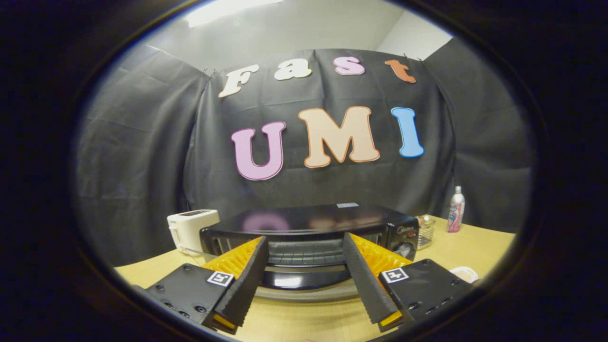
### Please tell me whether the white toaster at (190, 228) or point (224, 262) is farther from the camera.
the white toaster at (190, 228)

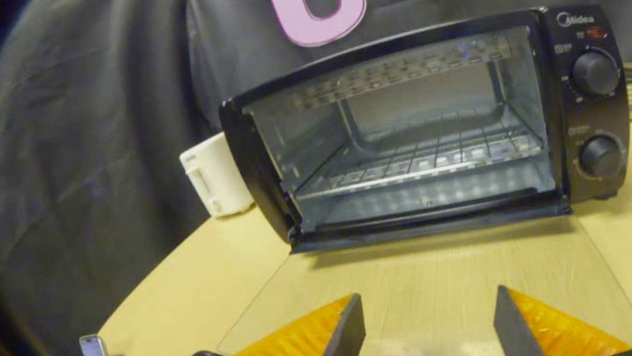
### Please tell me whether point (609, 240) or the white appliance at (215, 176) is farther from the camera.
the white appliance at (215, 176)

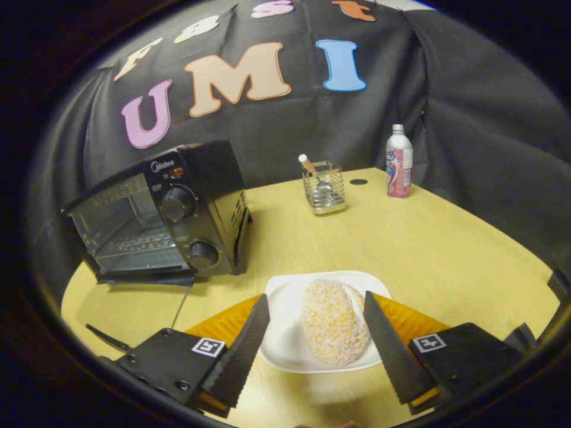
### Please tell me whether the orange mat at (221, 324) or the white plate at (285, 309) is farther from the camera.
the white plate

